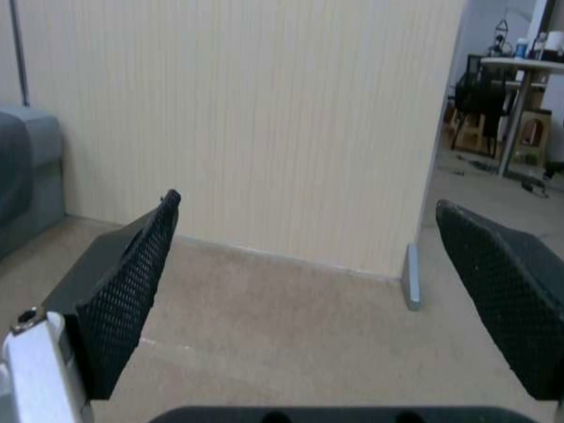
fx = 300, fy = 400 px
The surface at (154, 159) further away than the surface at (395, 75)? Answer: yes
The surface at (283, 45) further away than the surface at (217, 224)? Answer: no
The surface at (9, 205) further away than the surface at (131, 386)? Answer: yes
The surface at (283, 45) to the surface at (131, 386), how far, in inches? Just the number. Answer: 30.2
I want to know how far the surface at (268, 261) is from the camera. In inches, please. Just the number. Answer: 41.4
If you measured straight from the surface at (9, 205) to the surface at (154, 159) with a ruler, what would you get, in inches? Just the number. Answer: 15.4
